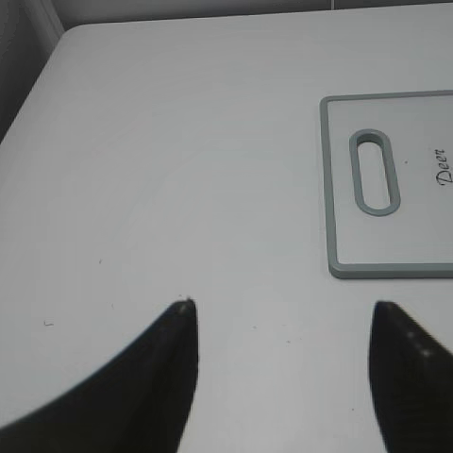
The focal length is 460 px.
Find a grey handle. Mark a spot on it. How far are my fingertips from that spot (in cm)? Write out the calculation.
Where the fingertips would meet: pixel (284, 336), depth ~ 12.0 cm
Grey handle: pixel (363, 136), depth ~ 47.4 cm
Ahead = object depth - fingertip depth = 47.4 - 12.0 = 35.4 cm
Right of the fingertips ~ 8.7 cm
Down from the fingertips ~ -10.9 cm
Total distance = sqrt(ahead**2 + right**2 + down**2) = sqrt(35.4**2 + 8.7**2 + (-10.9)**2) = 38.0 cm
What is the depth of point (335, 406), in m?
0.316
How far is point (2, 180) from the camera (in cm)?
48.8
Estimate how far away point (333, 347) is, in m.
0.342
